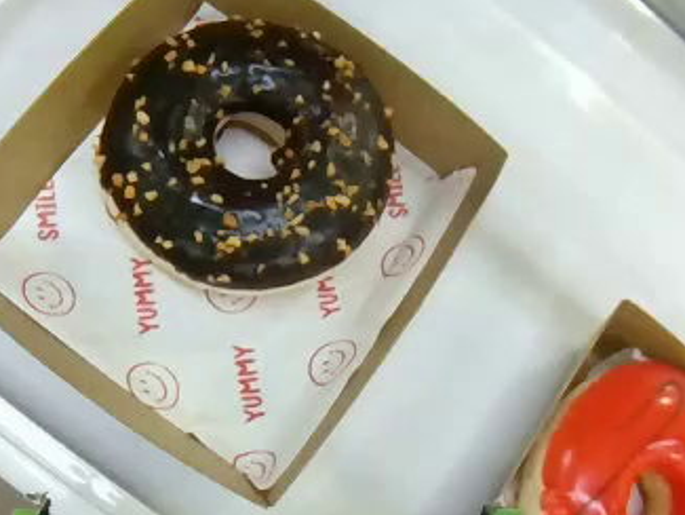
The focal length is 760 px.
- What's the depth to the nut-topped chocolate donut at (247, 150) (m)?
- I'd say 0.256 m.
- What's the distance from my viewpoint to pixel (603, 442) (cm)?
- 23.1 cm.
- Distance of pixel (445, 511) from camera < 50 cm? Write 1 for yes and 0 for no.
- 1
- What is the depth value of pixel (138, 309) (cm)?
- Maybe 23.9 cm.
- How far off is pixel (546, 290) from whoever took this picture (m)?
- Close to 0.280 m.
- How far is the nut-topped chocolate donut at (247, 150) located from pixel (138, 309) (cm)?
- About 6.5 cm, straight-line.
